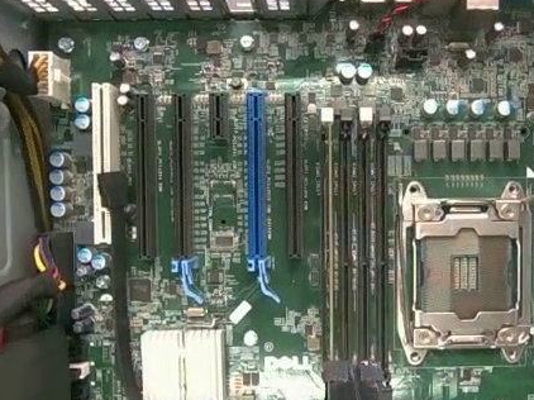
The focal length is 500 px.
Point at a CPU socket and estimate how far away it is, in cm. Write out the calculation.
Position in the image: (465, 253)
Edges: (464, 199), (464, 348)
Apparent span = 348 - 199 = 149 px
Physical span: about 8.4 cm
Depth = focal length * physical span / apparent span = 500 * 8.4 / 149 = 28.2 cm
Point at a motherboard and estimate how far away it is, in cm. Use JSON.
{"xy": [335, 175], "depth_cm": 27.7}
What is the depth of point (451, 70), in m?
0.280
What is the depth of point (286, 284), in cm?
28.1
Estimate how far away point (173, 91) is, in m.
0.277
